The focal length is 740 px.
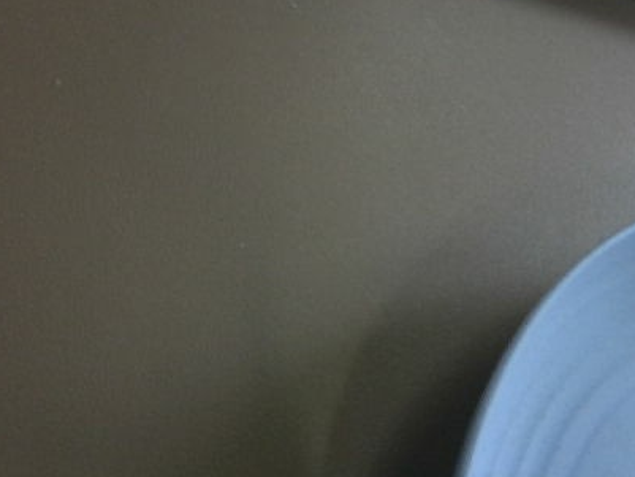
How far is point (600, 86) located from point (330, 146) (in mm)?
103

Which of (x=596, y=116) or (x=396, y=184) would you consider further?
(x=596, y=116)

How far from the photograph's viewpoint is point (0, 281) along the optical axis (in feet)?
0.561

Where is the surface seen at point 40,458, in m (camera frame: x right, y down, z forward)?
(-0.059, 0.047, 0.163)

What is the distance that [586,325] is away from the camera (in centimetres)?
19.8

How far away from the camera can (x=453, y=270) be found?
0.206 m

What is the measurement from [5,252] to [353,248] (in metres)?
0.084

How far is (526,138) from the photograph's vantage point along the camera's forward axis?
0.227m

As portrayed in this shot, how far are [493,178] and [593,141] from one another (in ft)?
0.141

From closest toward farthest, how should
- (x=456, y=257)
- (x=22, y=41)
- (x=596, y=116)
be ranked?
(x=22, y=41)
(x=456, y=257)
(x=596, y=116)

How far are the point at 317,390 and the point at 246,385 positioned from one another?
0.059 ft

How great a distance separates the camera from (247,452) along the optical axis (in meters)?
0.176

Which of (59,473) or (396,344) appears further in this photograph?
(396,344)

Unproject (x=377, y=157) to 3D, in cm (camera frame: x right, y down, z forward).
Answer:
(1.7, -2.3, 20.8)

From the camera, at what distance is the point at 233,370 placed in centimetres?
18.0

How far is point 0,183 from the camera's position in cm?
17.7

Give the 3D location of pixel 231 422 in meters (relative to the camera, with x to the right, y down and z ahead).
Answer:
(-0.020, 0.043, 0.177)

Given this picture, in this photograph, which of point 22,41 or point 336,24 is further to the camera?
point 336,24

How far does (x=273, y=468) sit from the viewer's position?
0.579 feet

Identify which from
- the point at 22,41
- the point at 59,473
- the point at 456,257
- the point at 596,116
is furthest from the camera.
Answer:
the point at 596,116

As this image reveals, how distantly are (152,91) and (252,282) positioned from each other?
2.19 inches

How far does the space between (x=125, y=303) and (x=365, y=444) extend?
0.068 meters

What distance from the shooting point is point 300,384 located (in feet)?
0.603
